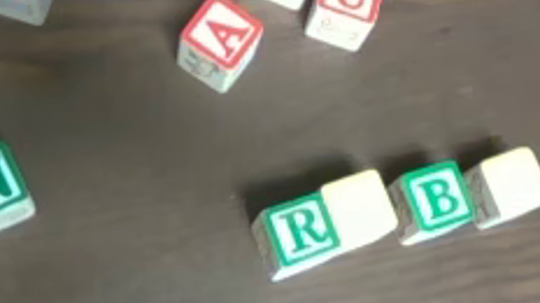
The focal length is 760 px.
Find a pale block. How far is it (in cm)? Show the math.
Location: (506, 180)
Opposite edges: (494, 159), (517, 215)
Apparent size = √((517 − 494)² + (215 − 159)²) = 61 px
Actual size ≈ 2.9 cm
Depth = focal length × actual size ÷ apparent size = 760 × 2.9 ÷ 61 = 36.1 cm
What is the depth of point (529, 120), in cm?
41.6
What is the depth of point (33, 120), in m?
0.359
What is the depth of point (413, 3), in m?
0.419
